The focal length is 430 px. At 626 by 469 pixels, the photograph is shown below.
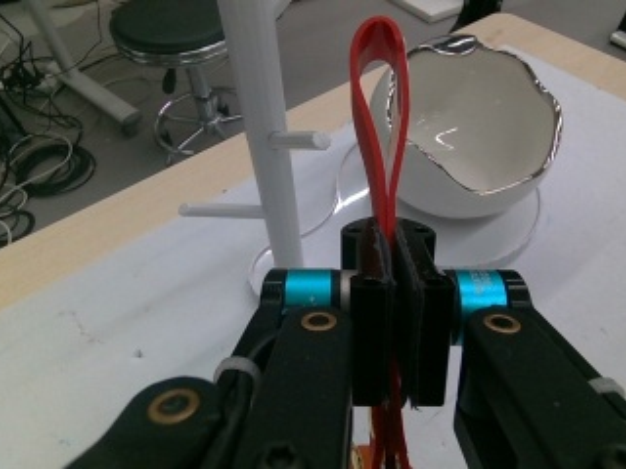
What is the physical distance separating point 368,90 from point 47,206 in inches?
46.81

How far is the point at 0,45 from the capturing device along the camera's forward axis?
5.223 ft

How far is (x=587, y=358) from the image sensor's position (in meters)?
0.261

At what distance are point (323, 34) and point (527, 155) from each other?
1.730m

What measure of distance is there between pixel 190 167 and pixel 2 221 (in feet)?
3.712

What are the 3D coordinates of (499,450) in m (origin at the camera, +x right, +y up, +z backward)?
(0.030, -0.035, -0.066)

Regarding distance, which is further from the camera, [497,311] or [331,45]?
[331,45]

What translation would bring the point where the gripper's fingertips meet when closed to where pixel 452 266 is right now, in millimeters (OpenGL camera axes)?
(81, -15, -181)

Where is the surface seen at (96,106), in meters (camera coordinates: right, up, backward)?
(-0.757, 0.452, -1.544)

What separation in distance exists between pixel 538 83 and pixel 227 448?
32.6 cm

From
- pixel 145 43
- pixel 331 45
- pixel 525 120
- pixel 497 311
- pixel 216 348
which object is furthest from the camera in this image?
pixel 331 45

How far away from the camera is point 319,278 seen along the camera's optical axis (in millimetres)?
88

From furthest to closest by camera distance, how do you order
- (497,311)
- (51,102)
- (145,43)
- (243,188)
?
1. (51,102)
2. (145,43)
3. (243,188)
4. (497,311)

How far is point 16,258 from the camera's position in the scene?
361 mm

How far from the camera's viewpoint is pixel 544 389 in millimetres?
55

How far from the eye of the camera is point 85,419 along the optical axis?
25.9 cm

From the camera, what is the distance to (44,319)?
303 mm

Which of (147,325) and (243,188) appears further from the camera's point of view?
(243,188)

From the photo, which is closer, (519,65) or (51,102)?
(519,65)

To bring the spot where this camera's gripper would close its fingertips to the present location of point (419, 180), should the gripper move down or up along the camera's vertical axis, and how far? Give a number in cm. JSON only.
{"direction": "up", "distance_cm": 4.3}

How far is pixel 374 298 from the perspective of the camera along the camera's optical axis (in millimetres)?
80

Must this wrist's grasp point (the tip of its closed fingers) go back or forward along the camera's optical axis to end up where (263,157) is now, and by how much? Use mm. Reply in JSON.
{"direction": "forward", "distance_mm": 93}

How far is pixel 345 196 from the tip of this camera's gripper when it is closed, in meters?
0.233

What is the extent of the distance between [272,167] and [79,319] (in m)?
0.190

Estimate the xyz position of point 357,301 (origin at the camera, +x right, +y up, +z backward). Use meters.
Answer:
(0.009, -0.013, -0.081)

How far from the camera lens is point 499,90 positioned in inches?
12.34

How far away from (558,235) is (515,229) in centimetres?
4.2
